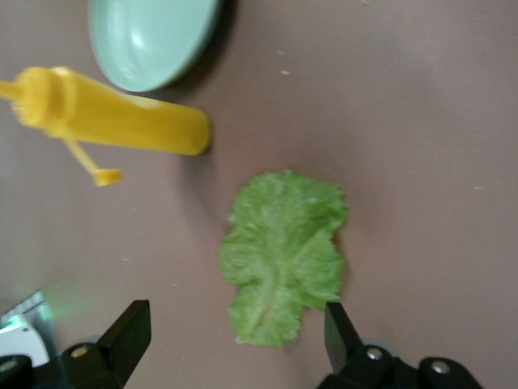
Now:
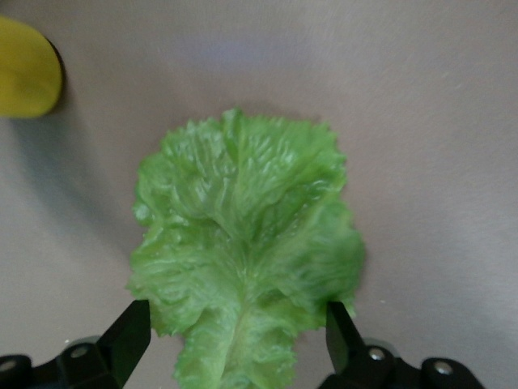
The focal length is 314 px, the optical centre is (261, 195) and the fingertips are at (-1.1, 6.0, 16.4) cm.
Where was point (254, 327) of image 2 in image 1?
[279, 298]
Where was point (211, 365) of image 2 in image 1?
[249, 314]
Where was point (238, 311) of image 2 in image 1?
[272, 285]
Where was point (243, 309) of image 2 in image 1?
[275, 285]
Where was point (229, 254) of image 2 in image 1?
[273, 249]
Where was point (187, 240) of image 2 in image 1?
[252, 237]
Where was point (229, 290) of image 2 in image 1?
[269, 270]
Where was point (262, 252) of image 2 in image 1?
[292, 252]
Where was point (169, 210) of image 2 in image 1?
[247, 219]
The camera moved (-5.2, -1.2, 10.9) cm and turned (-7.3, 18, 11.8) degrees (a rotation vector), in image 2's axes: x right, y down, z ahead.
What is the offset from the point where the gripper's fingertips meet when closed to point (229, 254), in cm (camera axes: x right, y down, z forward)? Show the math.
Same point in image 1: (273, 249)
Lens distortion: small
Without the rotation = (273, 249) rotated by (7.3, -18, -11.8) degrees = (180, 216)
Disparity in x = 180 - 229 = -49 px
Pixels from centre = 180 - 261 = -81 px
Depth = (focal length * move right - pixels from centre * move ahead) / disparity = (314 * (-5.2) - (-81) * 10.9) / (-49) = (-1632.8 - (-882.9)) / (-49) = -749.9 / (-49) = 15.3 cm
Right of the camera = (x - centre x) * depth / focal length = (229 - 261) * 15.3 / 314 = -1.6 cm
Down from the camera = (y - centre y) * depth / focal length = (254 - 195) * 15.3 / 314 = 2.9 cm
Offset = (right, down, depth) - fingertips = (-1.6, 2.9, 15.3) - (-1.1, 6.0, 16.4) = (-0.5, -3.1, -1.1) cm
Is that point where the fingertips would close? no
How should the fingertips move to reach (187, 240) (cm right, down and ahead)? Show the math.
Same point in image 1: (252, 237)
Lens distortion: small
Without the rotation = (252, 237) rotated by (7.3, -18, -11.8) degrees = (155, 209)
Disparity in x = 155 - 187 = -32 px
Pixels from centre = 155 - 261 = -106 px
Depth = (focal length * move right - pixels from centre * move ahead) / disparity = (314 * (-5.2) - (-106) * 10.9) / (-32) = (-1632.8 - (-1155.4)) / (-32) = -477.4 / (-32) = 14.9 cm
Right of the camera = (x - centre x) * depth / focal length = (187 - 261) * 14.9 / 314 = -3.5 cm
Down from the camera = (y - centre y) * depth / focal length = (240 - 195) * 14.9 / 314 = 2.1 cm
Offset = (right, down, depth) - fingertips = (-3.5, 2.1, 14.9) - (-1.1, 6.0, 16.4) = (-2.4, -3.9, -1.5) cm
Is that point where the fingertips would close? no
